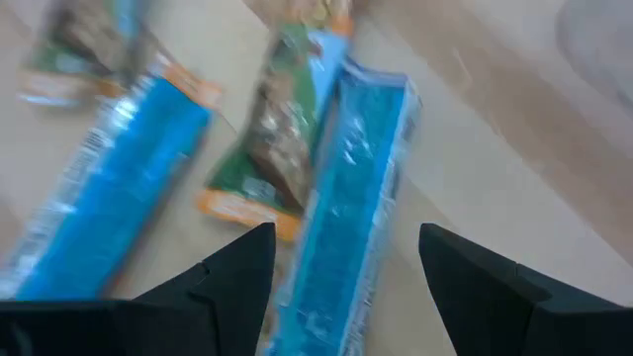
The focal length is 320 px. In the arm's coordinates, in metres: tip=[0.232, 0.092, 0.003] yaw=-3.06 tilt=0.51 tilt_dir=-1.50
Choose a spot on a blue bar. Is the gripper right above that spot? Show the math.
Blue bar: at (345, 227)
Spot straight below the gripper: (345, 234)
Offset right in the picture: about 0.000 m
Offset up in the picture: about 0.002 m
Picture right, in the arm's axes = (cos(yaw), sin(yaw)) = (cos(-3.06), sin(-3.06)) = (-0.997, -0.082)
Picture up, in the arm's axes = (-sin(yaw), cos(yaw)) = (0.082, -0.997)
Move = offset right * picture right + offset up * picture up = 0.000 * (-0.997, -0.082) + 0.002 * (0.082, -0.997) = (0.000, -0.002) m
Target = tip + move = (0.232, 0.092) + (0.000, -0.002) = (0.232, 0.090) m
Length of the move = sqrt(0.000^2 + (-0.002)^2) = 0.002 m
Lined up (within 0.02 m)? 0.002 < 0.02, so yes
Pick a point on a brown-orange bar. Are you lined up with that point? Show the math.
Brown-orange bar: at (282, 148)
Spot straight below the gripper: (345, 234)
Offset right in the picture: about -0.024 m
Offset up in the picture: about 0.033 m
Picture right, in the arm's axes = (cos(yaw), sin(yaw)) = (cos(-3.06), sin(-3.06)) = (-0.997, -0.082)
Picture up, in the arm's axes = (-sin(yaw), cos(yaw)) = (0.082, -0.997)
Move = offset right * picture right + offset up * picture up = -0.024 * (-0.997, -0.082) + 0.033 * (0.082, -0.997) = (0.027, -0.031) m
Target = tip + move = (0.232, 0.092) + (0.027, -0.031) = (0.259, 0.061) m
Length of the move = sqrt(0.027^2 + (-0.031)^2) = 0.041 m
Lined up (within 0.02 m)? 0.041 >= 0.02, so no
